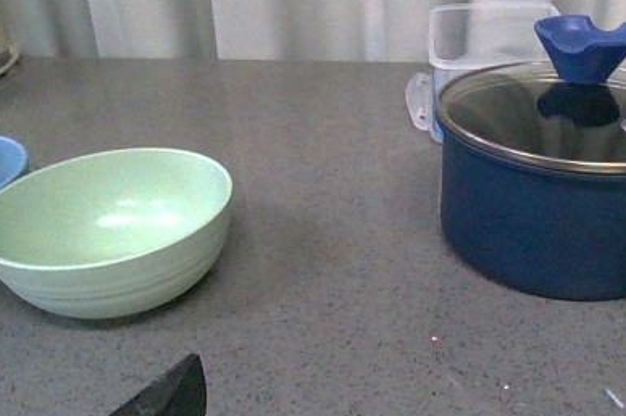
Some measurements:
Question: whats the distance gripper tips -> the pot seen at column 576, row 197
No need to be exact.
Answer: 24 cm.

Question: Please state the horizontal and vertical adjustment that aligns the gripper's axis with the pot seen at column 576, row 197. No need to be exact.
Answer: Right by 8 cm, then down by 8 cm.

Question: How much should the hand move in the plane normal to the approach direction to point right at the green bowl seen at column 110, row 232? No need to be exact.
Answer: Left by 20 cm, then down by 14 cm.

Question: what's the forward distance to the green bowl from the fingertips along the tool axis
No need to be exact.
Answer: 28 cm.

